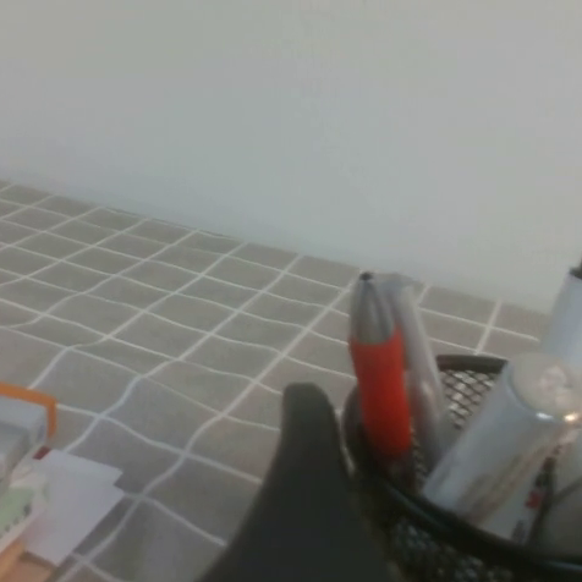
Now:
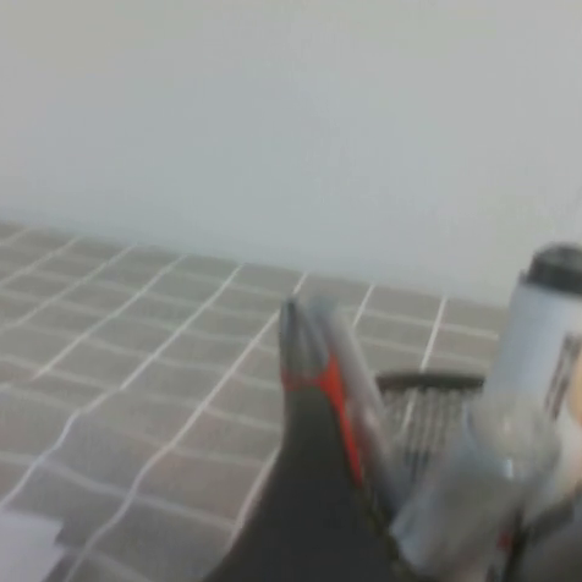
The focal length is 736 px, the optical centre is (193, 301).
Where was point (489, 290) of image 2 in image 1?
[544, 297]
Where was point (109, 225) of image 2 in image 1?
[174, 209]
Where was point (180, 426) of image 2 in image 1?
[233, 397]
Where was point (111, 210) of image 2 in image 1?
[177, 195]
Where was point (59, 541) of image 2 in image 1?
[118, 486]
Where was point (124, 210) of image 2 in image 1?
[189, 196]
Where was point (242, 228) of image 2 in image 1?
[303, 220]
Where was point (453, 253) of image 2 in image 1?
[510, 258]
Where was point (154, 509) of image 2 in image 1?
[206, 468]
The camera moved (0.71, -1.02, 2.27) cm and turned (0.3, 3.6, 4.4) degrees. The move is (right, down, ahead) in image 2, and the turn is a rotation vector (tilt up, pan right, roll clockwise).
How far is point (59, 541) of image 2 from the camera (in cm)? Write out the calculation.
Match in image 1: (118, 486)
Lens distortion: small
Corrected for the turn = (118, 486) rotated by (-0.3, -3.6, -4.4) degrees = (86, 499)
Disparity in y = 499 - 541 = -42 px
Pixels from centre = 499 - 301 = 198 px
Depth = (focal length * move down - pixels from centre * move ahead) / disparity = (736 * (-1.02) - 198 * 2.27) / (-42) = (-750.72 - 449.46) / (-42) = -1200.18 / (-42) = 28.6 cm
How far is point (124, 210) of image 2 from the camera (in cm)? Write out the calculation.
Match in image 1: (189, 196)
Lens distortion: small
Corrected for the turn = (189, 196) rotated by (-0.3, -3.6, -4.4) degrees = (135, 202)
Disparity in x = 135 - 124 = 11 px
Pixels from centre = 135 - 193 = -58 px
Depth = (focal length * move right - pixels from centre * move ahead) / disparity = (736 * 0.71 - (-58) * 2.27) / 11 = (522.56 - (-131.66)) / 11 = 654.22 / 11 = 59.5 cm
